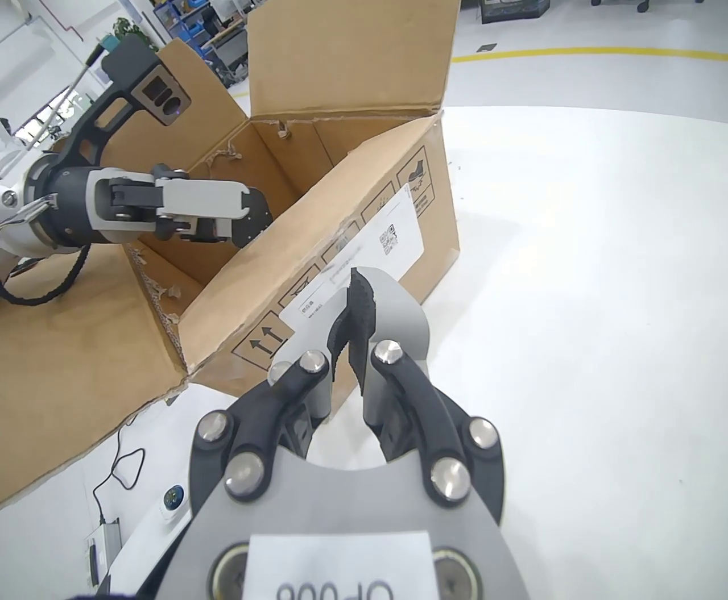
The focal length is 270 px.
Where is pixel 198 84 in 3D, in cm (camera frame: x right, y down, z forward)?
(-16.7, -22.3, 28.3)

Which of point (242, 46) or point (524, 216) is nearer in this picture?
point (524, 216)

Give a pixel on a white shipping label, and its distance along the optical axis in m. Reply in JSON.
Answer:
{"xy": [365, 256], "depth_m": 0.191}

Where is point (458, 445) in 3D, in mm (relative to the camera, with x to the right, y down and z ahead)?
(24, 36, 62)

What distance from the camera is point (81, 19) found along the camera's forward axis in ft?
13.04

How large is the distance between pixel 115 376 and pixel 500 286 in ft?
1.02

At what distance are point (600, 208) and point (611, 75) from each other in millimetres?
1720

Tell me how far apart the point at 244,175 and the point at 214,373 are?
28.7 centimetres

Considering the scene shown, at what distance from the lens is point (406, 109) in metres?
0.22

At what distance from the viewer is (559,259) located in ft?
0.85

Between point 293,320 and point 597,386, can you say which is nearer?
point 293,320

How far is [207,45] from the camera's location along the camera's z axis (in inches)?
161.24

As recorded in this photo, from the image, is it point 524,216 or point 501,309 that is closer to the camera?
point 501,309

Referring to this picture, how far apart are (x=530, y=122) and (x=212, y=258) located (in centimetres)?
48.4

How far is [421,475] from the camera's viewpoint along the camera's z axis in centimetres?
5.8

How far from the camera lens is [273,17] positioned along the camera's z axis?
0.952 feet

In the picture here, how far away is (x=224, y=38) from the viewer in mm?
4064

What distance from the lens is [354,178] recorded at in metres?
0.19
